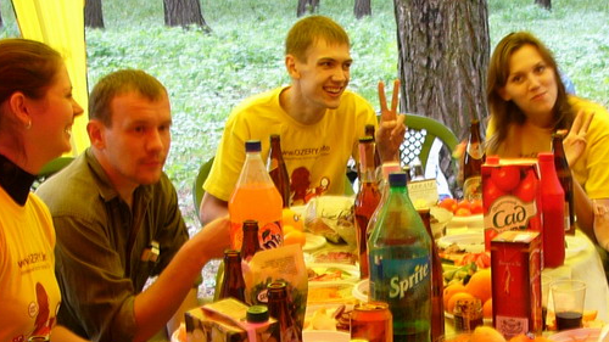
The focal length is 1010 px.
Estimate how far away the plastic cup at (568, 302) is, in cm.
295.5
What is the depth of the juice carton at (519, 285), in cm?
274.0
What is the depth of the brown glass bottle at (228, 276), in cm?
243.2
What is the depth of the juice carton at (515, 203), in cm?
325.2
